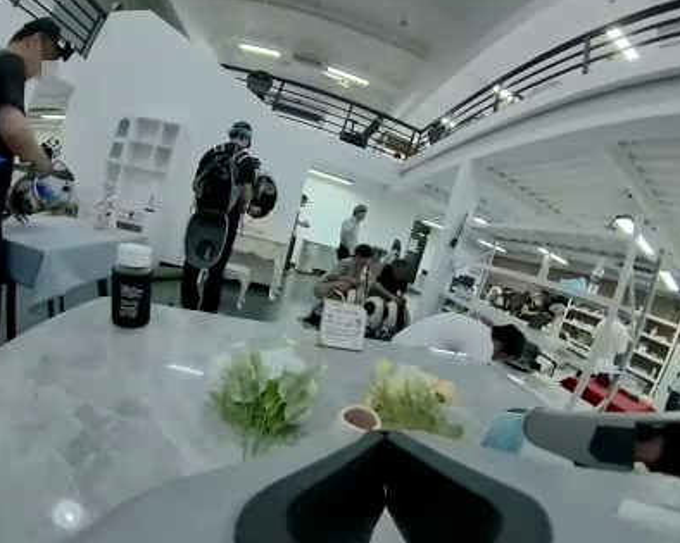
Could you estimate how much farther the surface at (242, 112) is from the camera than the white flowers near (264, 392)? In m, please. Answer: Around 2.9 m
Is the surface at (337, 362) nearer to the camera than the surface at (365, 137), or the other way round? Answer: The surface at (337, 362)
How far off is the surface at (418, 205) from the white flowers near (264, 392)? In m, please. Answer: Around 5.6 m
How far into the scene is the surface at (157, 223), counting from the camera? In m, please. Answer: Around 3.0 m
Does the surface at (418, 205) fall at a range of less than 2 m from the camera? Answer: No
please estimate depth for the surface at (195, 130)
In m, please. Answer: Around 3.0 m
